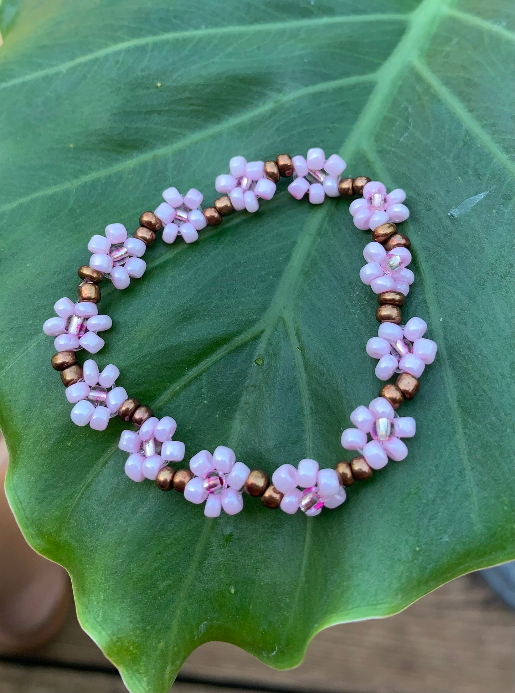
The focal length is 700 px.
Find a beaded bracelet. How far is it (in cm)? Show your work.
Position in the image: (223, 463)
Opposite edges: (73, 422), (409, 261)
Apparent size = sqrt((409 - 73)^2 + (422 - 261)^2) = 373 px
Physical size ≈ 5.7 cm
Depth = focal length * physical size / apparent size = 700 * 5.7 / 373 = 10.7 cm
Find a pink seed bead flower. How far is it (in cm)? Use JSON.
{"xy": [378, 433], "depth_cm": 10.3}
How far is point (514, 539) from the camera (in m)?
0.097
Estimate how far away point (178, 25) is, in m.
0.115
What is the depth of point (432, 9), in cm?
11.3
